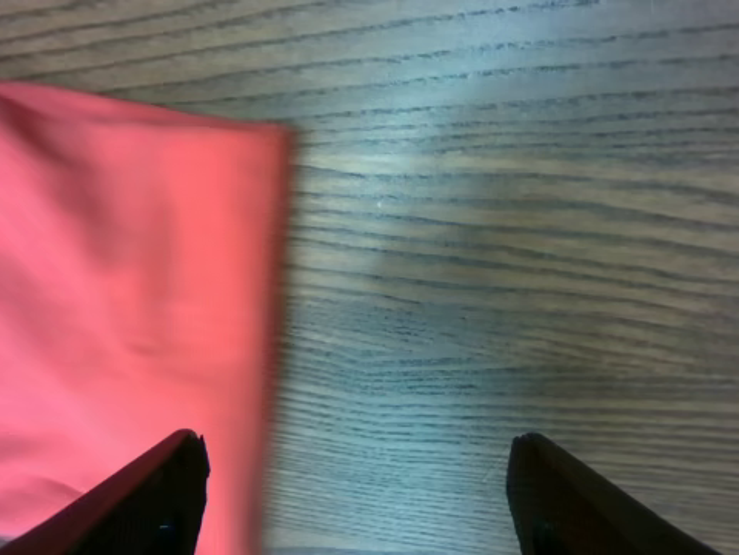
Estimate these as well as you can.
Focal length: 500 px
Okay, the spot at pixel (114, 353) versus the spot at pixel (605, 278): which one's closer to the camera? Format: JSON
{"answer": "spot at pixel (605, 278)"}
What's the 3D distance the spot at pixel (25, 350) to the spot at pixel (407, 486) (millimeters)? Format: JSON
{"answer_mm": 176}
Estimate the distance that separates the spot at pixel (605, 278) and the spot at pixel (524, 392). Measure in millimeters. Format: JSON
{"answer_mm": 50}
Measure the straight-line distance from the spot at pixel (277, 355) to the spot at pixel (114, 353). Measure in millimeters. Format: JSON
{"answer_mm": 73}
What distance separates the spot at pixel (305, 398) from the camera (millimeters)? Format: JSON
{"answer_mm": 201}
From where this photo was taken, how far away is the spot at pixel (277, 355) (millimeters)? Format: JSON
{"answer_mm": 198}
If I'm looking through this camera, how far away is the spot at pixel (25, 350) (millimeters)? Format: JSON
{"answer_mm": 216}
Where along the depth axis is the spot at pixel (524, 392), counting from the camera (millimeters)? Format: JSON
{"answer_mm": 183}
